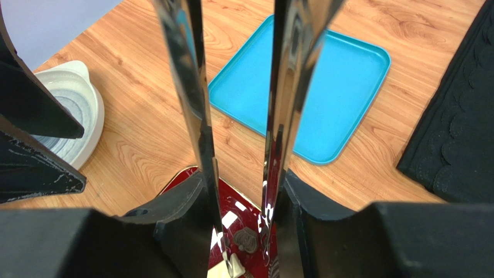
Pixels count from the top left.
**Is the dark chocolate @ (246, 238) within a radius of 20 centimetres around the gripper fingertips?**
yes

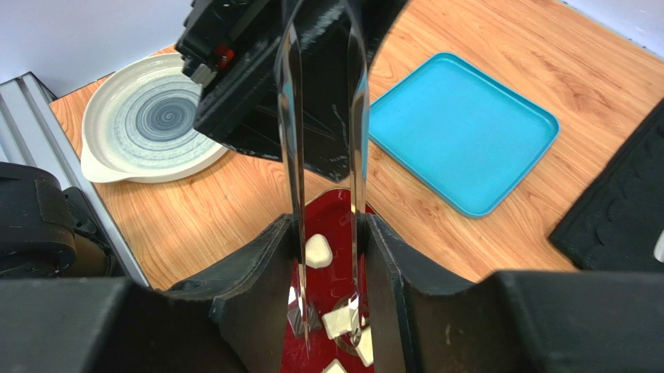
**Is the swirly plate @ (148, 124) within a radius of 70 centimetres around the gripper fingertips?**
yes

